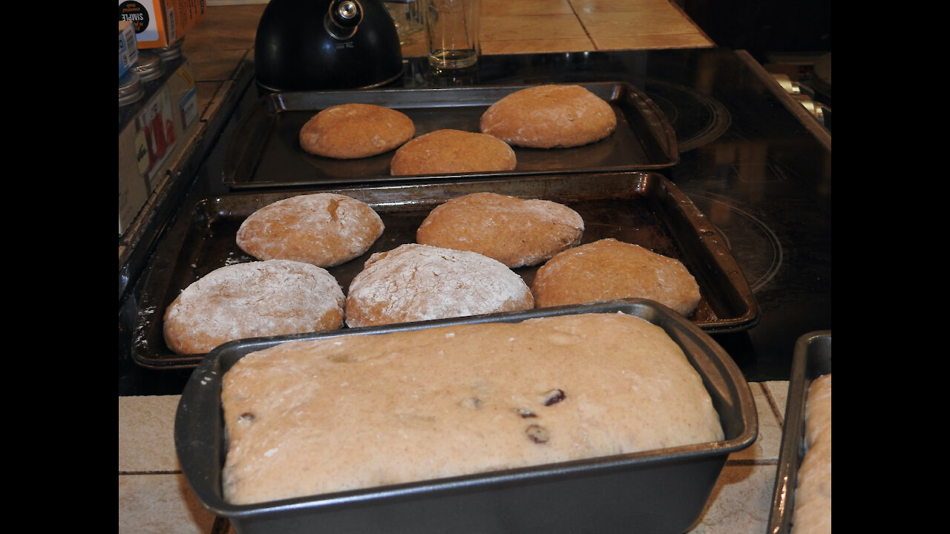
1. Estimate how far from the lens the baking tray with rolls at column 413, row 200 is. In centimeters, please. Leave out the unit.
74.8
